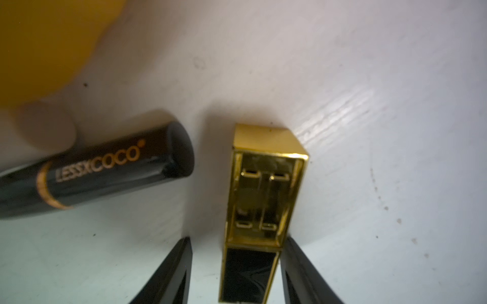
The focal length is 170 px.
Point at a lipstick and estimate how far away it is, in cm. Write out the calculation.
Position in the image: (263, 194)
Edges: (226, 212), (290, 219)
Apparent size = sqrt((290 - 226)^2 + (219 - 212)^2) = 64 px
Real size: about 2.4 cm
Depth = focal length * real size / apparent size = 170 * 2.4 / 64 = 6.4 cm
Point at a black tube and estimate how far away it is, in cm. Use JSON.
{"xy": [105, 174], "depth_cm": 5.7}
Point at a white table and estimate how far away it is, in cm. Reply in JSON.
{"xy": [369, 79], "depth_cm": 5.9}
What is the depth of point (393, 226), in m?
0.087
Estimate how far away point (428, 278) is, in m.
0.102
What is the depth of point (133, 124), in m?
0.068
